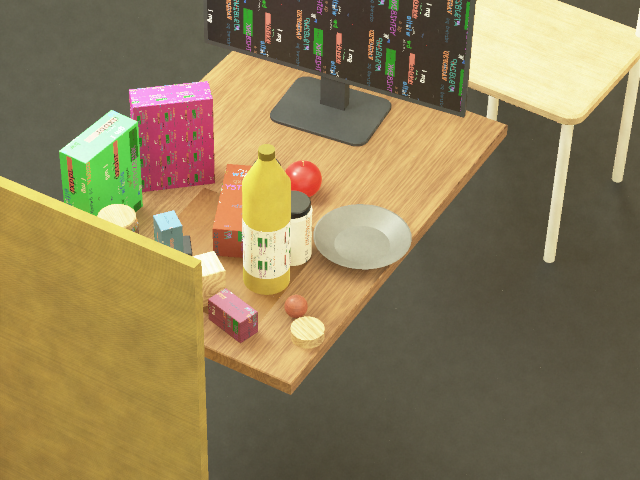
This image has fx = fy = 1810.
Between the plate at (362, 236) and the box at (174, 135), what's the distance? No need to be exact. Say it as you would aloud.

forty-one centimetres

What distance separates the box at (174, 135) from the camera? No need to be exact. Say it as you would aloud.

three hundred fifty centimetres

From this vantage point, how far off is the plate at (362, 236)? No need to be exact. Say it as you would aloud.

three hundred forty-nine centimetres

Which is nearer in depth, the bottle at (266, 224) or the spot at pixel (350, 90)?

the bottle at (266, 224)

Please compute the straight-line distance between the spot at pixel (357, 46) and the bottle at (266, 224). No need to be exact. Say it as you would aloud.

fifty-six centimetres

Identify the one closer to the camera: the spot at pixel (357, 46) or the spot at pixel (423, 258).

the spot at pixel (357, 46)

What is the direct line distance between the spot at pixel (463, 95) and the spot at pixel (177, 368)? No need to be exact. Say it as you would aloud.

one hundred five centimetres

